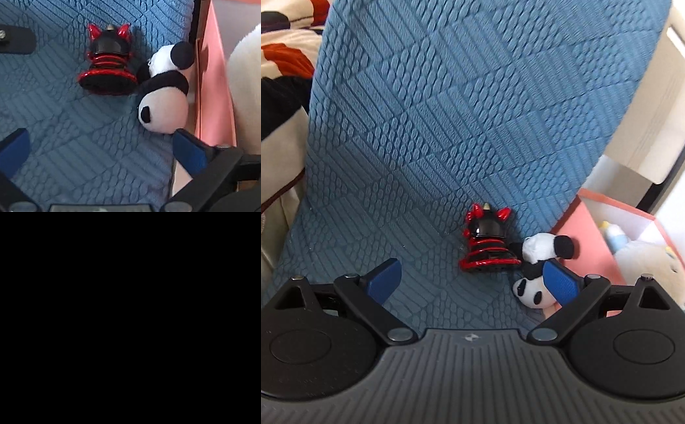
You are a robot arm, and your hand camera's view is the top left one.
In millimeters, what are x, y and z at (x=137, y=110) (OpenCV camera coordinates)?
(8, 6, 313)

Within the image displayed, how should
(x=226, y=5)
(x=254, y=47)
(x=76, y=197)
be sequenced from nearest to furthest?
(x=254, y=47) < (x=76, y=197) < (x=226, y=5)

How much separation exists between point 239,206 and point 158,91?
0.223 metres

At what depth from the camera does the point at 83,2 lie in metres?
0.307

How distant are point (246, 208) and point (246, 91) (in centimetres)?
12.5

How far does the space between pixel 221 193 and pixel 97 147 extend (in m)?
0.228

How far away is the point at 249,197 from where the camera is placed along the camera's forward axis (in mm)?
63

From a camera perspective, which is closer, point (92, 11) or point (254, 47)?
point (254, 47)

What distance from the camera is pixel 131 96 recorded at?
12.96 inches

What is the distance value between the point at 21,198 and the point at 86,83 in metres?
0.254

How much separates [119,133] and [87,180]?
0.069 metres

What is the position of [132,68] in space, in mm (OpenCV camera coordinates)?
(3, -49, 341)

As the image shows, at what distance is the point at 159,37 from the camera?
1.020 feet

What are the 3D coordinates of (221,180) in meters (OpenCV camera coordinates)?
(0.027, 0.023, 0.073)

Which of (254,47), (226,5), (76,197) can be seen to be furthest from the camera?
(226,5)

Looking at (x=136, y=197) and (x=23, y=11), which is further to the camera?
(x=23, y=11)

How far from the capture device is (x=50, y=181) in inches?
10.18

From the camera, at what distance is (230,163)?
83 mm

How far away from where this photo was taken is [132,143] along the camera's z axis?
0.293 m

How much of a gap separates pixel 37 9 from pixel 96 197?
253 millimetres

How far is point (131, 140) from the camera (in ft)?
0.965

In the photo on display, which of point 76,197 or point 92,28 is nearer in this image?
point 76,197

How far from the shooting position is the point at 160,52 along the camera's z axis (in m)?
0.294
